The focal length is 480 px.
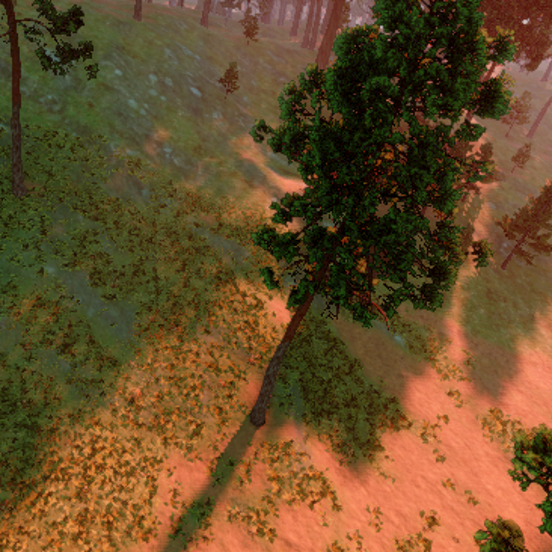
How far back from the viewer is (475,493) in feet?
93.3

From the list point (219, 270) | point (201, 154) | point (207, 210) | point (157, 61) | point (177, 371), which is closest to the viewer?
point (177, 371)

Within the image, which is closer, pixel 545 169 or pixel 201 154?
pixel 201 154

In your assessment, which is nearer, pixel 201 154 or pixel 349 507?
pixel 349 507

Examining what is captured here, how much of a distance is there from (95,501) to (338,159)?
60.1 ft

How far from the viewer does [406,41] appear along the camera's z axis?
14.0 metres

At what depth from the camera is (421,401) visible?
32352mm

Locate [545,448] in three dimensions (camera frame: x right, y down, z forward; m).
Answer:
(5.66, 3.68, 11.21)

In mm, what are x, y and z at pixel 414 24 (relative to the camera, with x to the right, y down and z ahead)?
(3480, -6489, 12808)

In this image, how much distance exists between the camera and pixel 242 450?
2577 cm

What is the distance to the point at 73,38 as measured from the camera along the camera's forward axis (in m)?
41.5

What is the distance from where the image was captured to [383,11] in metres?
14.5

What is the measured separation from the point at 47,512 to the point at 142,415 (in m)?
6.33

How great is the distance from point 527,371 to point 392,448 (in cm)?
1411

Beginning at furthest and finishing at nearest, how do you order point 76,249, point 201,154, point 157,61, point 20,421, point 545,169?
point 545,169 > point 157,61 > point 201,154 > point 76,249 > point 20,421

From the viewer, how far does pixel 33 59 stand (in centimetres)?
3795

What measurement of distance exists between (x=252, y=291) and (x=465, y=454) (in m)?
16.2

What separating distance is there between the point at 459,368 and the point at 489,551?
2736 cm

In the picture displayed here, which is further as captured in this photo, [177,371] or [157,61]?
[157,61]

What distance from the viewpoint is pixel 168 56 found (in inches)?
1824

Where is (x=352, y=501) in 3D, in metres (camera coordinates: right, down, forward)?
(3.74, 11.53, 25.71)

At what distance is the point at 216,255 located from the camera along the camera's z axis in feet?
114

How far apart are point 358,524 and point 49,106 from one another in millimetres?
35656
